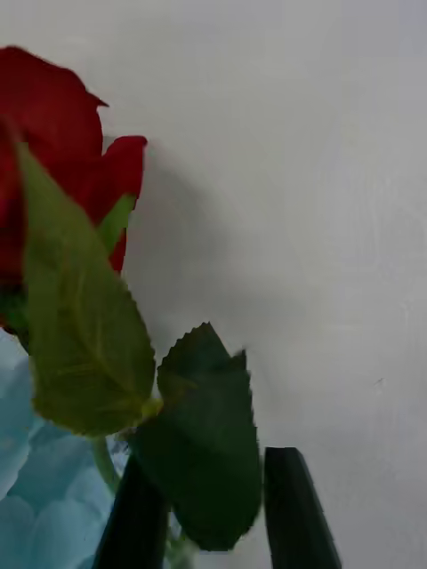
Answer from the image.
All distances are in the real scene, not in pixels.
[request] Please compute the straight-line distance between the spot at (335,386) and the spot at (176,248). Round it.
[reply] Approx. 3 inches
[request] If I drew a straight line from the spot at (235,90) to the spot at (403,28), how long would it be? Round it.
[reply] Approx. 2 inches
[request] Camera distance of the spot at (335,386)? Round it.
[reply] Approx. 5 inches
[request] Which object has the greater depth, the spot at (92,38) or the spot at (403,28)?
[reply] The spot at (92,38)
